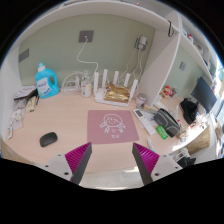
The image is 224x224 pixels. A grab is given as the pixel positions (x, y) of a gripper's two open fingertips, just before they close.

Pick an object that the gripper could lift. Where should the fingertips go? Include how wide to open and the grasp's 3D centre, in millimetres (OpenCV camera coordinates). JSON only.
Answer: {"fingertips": [[139, 123], [148, 119]], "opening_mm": 85, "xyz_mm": [197, 62, 510]}

